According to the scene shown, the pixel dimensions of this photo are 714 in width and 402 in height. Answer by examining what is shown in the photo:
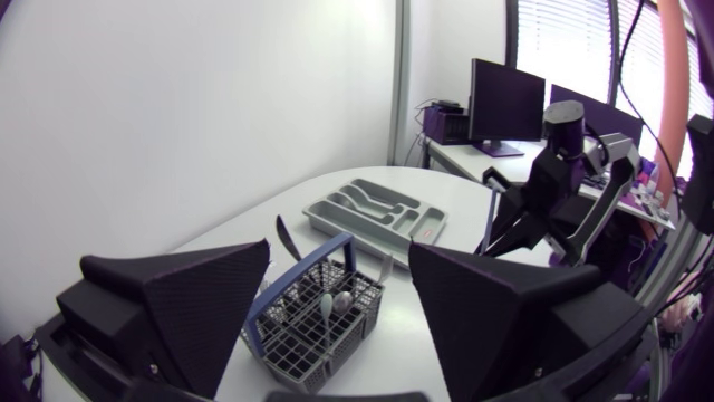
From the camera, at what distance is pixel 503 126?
1.270m

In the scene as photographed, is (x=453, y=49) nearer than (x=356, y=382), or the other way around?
(x=356, y=382)

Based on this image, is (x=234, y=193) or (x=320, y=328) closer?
(x=320, y=328)

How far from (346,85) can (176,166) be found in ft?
2.606

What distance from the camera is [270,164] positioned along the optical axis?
0.876 metres

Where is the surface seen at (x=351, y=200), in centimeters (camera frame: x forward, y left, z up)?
(80.3, -1.7, -5.8)

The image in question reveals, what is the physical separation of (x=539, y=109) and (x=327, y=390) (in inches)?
71.63

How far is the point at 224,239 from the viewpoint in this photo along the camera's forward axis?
0.673m

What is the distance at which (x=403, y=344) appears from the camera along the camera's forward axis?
40.0cm

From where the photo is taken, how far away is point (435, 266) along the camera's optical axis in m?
0.079

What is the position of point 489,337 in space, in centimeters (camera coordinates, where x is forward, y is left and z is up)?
(4.2, -3.2, -3.5)

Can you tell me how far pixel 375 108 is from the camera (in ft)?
4.418

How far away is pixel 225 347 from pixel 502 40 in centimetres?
250.0

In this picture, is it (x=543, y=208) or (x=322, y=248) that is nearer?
(x=543, y=208)

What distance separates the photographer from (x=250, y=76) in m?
0.697

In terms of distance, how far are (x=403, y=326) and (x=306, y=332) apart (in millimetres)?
217

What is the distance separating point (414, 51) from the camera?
1.614 m
